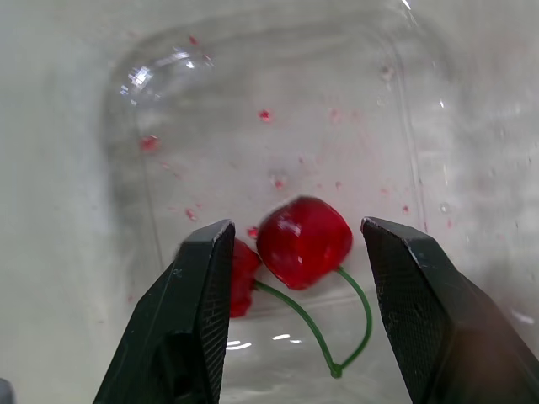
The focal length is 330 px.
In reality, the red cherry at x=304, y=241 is 3.2cm wide.
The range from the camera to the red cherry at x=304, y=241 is 11.6cm.
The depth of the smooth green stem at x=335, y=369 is 12.0cm.
